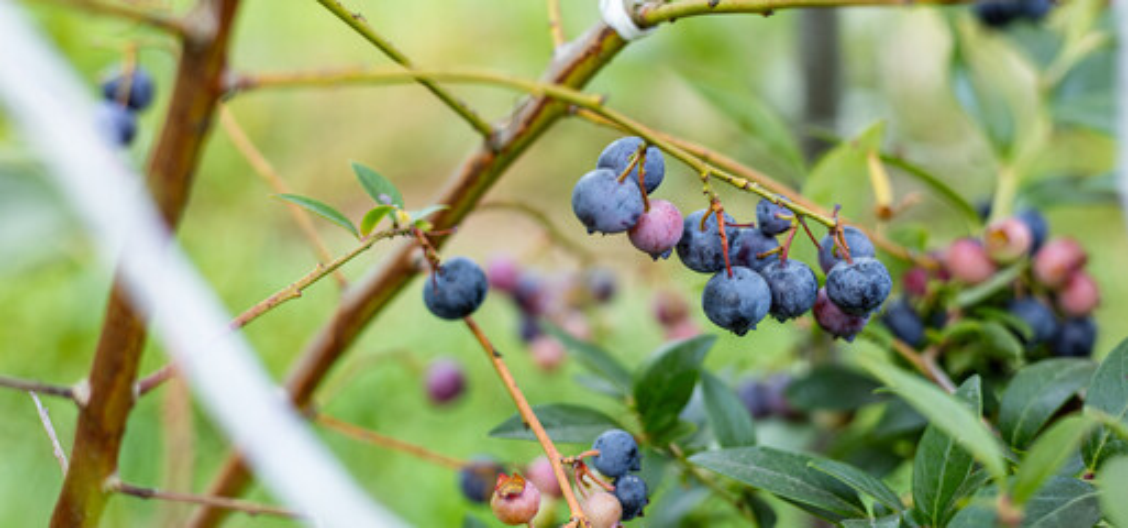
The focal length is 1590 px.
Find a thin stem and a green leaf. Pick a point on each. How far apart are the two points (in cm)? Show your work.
Thin stem: pixel (275, 302), depth ~ 33.1 cm
Green leaf: pixel (786, 478), depth ~ 35.7 cm
Difference across the image ~ 11.7 cm
Depth difference = 35.7 - 33.1 = 2.6 cm
Distance = sqrt(difference across the image**2 + depth difference**2) = sqrt(11.7**2 + 2.6**2) = 12.0 cm
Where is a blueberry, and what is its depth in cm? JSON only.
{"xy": [625, 155], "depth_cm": 34.9}
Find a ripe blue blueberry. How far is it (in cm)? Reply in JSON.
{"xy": [737, 300], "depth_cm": 34.2}
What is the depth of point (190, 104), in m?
0.295
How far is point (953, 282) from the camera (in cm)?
47.1
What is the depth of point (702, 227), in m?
0.351
